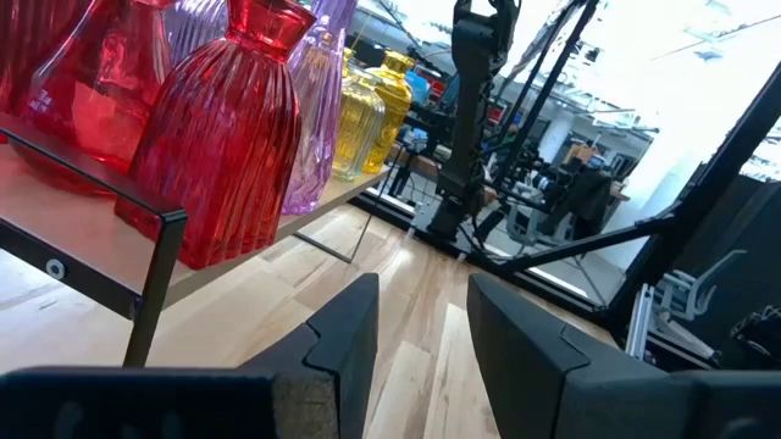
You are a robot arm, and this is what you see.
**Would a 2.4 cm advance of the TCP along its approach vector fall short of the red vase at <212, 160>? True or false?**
True

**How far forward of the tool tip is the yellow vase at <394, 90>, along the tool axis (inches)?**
12.5 in more.

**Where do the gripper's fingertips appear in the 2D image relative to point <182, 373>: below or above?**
In the 2D image, the gripper's fingertips are above point <182, 373>.

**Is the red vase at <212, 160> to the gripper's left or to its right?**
Left, no doubt.

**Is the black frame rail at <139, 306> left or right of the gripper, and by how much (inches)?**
3.9 in to the left, approximately.

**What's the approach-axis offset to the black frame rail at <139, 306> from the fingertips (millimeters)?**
21 mm from the fingertips.

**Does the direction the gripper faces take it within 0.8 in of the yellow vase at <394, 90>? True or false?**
False

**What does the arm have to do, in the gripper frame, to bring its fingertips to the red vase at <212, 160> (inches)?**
It's 3.2 in to the left, 1.0 in up and 2.3 in forward.

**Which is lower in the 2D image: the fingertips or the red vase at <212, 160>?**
In the 2D image, the fingertips appear lower than the red vase at <212, 160>.

